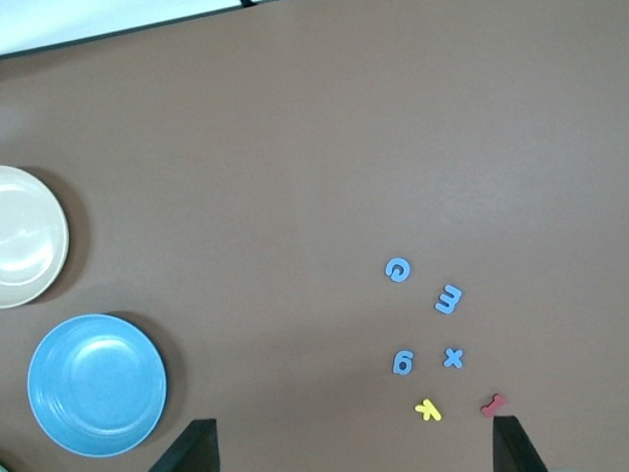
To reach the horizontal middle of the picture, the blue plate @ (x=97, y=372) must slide right.
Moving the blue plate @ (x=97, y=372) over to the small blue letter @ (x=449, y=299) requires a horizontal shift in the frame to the right.
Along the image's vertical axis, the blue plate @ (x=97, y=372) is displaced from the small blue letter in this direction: down.
